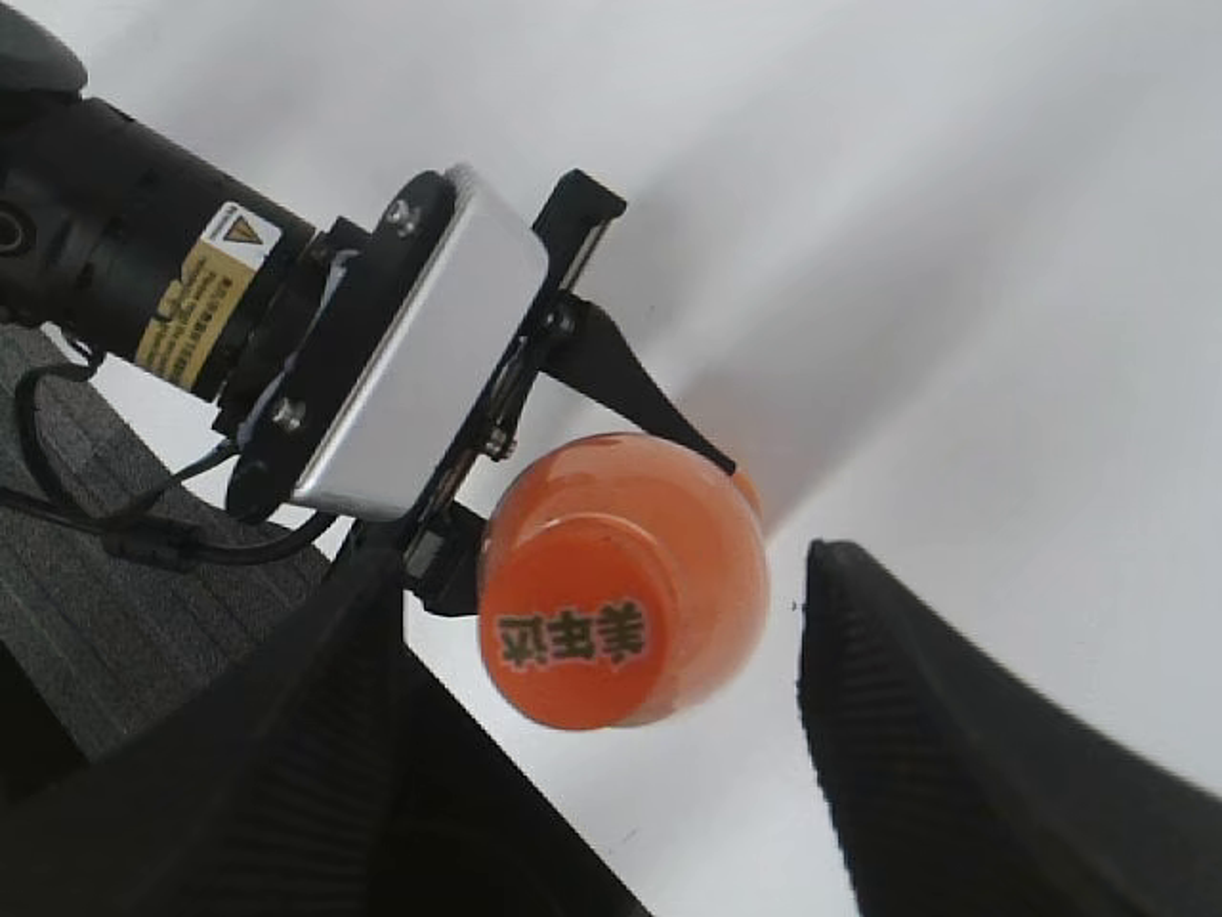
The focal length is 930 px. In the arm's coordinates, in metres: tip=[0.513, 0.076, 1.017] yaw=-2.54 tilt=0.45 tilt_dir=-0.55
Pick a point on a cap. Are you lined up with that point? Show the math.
Cap: pixel (573, 640)
Where the gripper would land: (623, 598)
Gap right in the image ≈ -0.007 m
Gap up in the image ≈ -0.006 m
Image right, in the arm's axes = (cos(yaw), sin(yaw)) = (cos(-2.54), sin(-2.54)) = (-0.824, -0.566)
Image up, in the arm's axes = (-sin(yaw), cos(yaw)) = (0.566, -0.824)
Move = gap right × image right + gap up × image up = -0.007 × (-0.824, -0.566) + (-0.006) × (0.566, -0.824) = (0.002, 0.009) m
New position = tip + move = (0.513, 0.076) + (0.002, 0.009) = (0.515, 0.085) m
Distance to move = √(0.002² + 0.009²) = 0.009 m
Lined up (within 0.02 m)? 0.009 < 0.02, so yes
